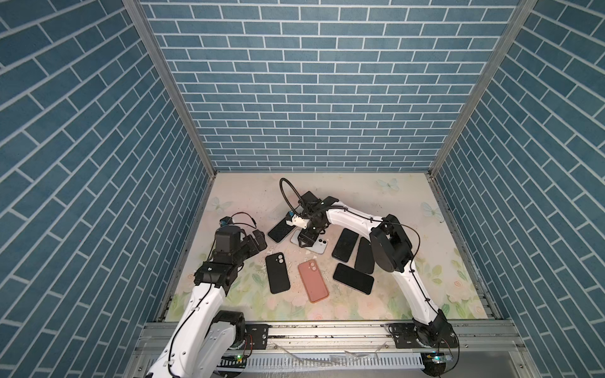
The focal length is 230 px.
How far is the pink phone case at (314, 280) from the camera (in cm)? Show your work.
Real size ≈ 14.8 cm
Edge pixels: (307, 261), (320, 300)
Size in pixels = √((320 - 307)² + (300 - 261)²) = 41 px
Distance = focal length × real size / size in pixels = 230 × 14.8 / 41 = 83.0 cm
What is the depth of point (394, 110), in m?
1.00
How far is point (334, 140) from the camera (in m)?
1.11
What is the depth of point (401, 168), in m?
1.27
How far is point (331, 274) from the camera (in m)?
0.89
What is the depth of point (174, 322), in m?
0.79
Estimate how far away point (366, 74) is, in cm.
88.5
